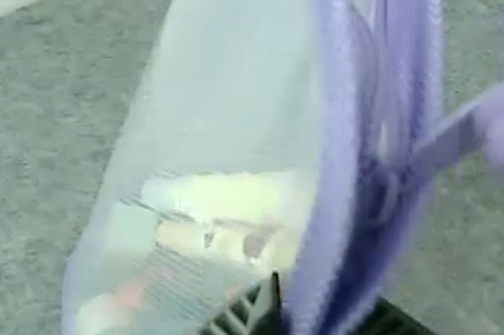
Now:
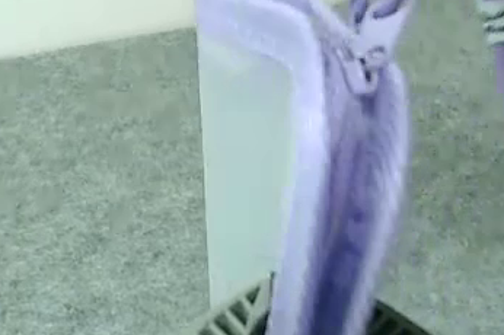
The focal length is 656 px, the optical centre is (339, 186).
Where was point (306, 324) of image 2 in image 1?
moved
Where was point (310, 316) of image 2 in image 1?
moved
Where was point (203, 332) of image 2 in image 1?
on the gripper
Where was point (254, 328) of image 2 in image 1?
on the gripper
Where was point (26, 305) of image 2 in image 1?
out of view
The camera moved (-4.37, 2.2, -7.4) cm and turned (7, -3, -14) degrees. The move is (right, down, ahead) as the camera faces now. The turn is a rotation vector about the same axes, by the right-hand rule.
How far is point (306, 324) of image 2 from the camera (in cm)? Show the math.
Same point in image 1: it moved, so can't triangulate
Estimated depth ≈ 11.1 cm
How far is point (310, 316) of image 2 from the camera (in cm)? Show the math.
Same point in image 1: it moved, so can't triangulate
Estimated depth ≈ 11.2 cm
